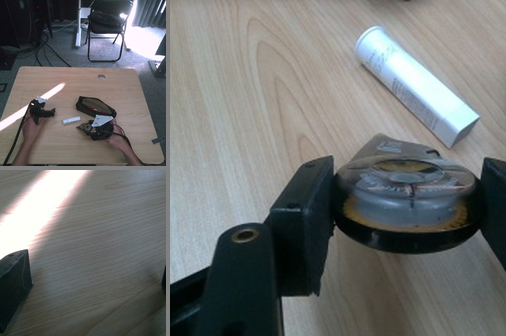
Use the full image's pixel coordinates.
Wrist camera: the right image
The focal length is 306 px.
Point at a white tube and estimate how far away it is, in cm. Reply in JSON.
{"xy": [417, 84], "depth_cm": 17.9}
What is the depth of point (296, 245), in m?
0.07
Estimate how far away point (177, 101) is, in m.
0.18
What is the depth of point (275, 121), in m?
0.18
